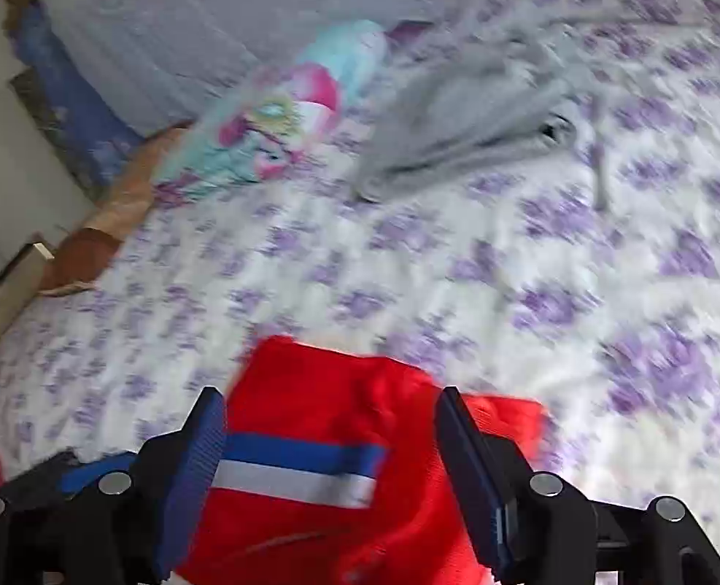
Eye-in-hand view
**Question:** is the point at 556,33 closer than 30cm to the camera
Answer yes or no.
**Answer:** no

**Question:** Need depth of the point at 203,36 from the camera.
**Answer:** 98cm

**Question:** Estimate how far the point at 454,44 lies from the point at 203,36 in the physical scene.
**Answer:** 67cm

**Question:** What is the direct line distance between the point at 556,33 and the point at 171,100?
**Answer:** 107cm

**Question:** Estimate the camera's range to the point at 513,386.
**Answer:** 25cm

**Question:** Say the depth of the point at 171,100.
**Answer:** 116cm

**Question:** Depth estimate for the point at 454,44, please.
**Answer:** 71cm

